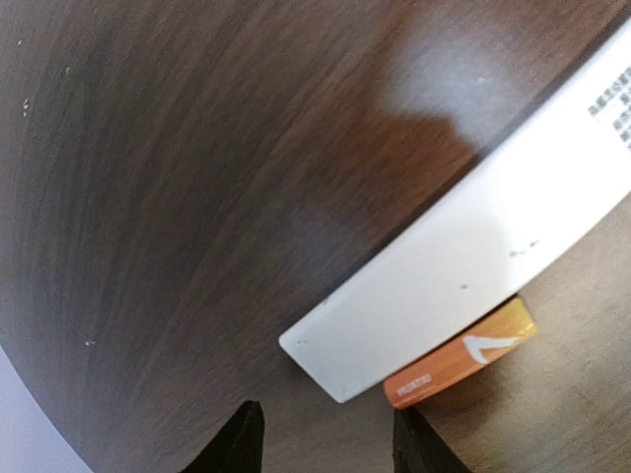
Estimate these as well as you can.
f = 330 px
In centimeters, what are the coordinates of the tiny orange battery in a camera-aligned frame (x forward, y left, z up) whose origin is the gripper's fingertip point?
[-2.2, -4.1, 3.1]
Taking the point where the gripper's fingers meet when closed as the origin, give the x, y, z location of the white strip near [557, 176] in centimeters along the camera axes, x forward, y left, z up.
[-3.1, -5.2, 6.9]
